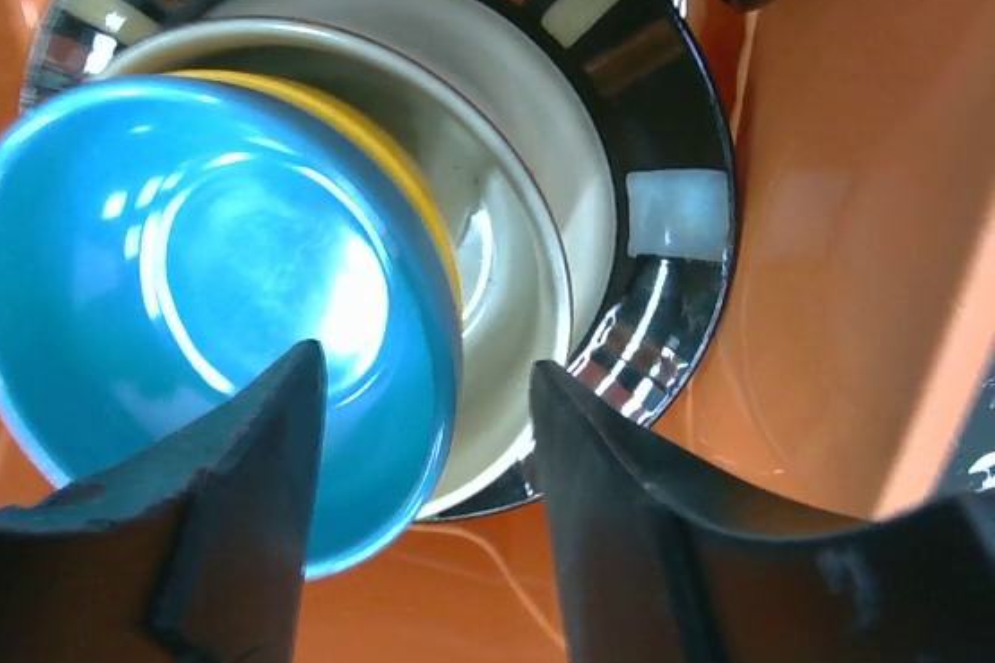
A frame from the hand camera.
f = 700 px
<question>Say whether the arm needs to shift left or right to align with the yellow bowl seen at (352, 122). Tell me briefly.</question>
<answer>Should be left.</answer>
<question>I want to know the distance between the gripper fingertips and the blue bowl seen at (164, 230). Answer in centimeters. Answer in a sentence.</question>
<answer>The fingertips are 7.8 centimeters from the blue bowl seen at (164, 230).</answer>
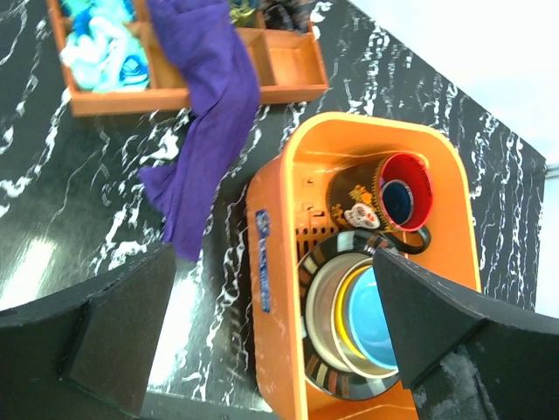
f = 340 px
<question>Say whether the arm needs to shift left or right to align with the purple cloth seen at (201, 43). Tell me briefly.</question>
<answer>Should be left.</answer>
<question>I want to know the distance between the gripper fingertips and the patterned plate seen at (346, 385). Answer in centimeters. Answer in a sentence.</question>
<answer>The fingertips are 36.1 centimeters from the patterned plate.</answer>
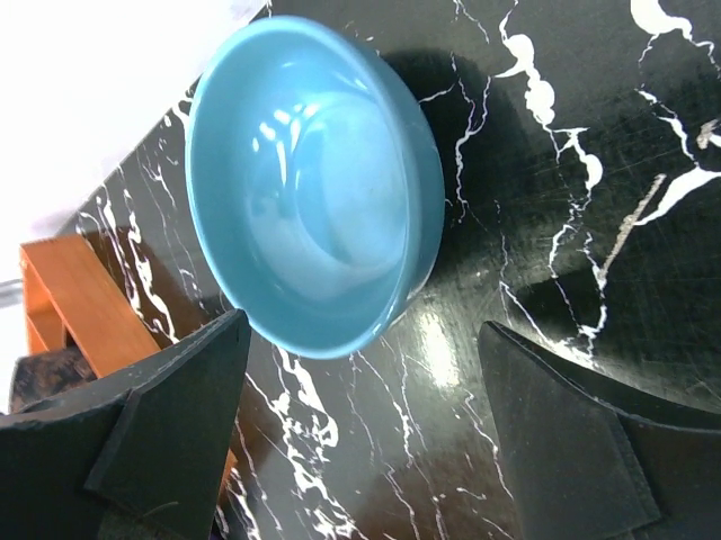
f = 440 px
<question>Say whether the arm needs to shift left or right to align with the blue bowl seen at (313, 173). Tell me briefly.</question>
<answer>Should be left.</answer>
